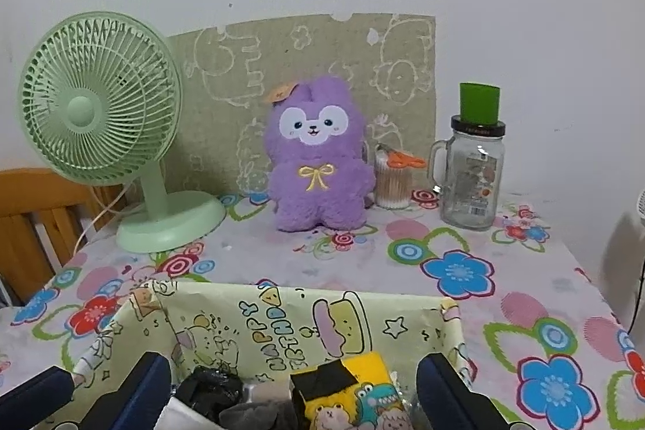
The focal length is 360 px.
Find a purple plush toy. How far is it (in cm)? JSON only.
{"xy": [316, 160], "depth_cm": 42.9}
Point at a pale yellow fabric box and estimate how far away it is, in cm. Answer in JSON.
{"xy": [295, 314], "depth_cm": 20.3}
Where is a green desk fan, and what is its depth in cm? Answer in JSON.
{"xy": [110, 125], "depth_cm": 32.8}
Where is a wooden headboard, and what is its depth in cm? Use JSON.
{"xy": [0, 218], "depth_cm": 65.3}
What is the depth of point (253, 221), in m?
0.502
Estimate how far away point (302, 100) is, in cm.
45.4
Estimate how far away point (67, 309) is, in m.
0.366
